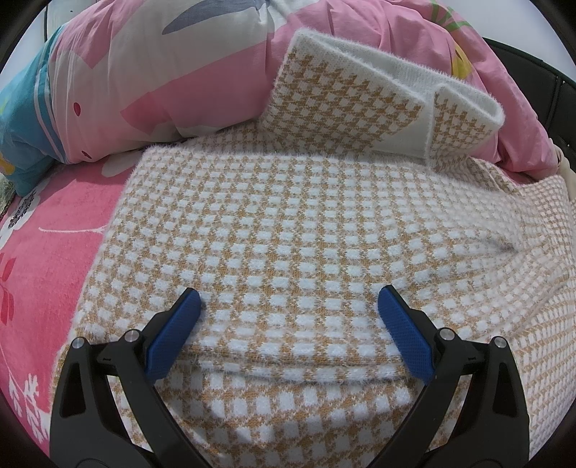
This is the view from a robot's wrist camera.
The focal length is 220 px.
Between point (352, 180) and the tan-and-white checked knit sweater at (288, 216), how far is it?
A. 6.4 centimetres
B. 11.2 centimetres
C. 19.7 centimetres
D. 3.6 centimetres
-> A.
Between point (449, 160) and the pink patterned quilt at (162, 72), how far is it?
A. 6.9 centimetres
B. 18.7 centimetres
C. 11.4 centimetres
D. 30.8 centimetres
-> D.
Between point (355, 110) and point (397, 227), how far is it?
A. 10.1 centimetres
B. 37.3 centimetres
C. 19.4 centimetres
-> A.
